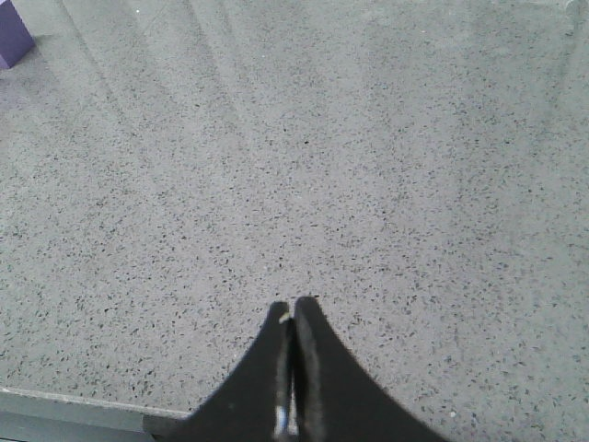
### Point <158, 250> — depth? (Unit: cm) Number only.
31.3

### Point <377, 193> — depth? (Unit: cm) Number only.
31.7

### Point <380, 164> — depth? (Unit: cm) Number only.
33.7

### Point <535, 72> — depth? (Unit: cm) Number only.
38.4

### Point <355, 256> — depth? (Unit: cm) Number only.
28.4

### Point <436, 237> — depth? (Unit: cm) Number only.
28.4

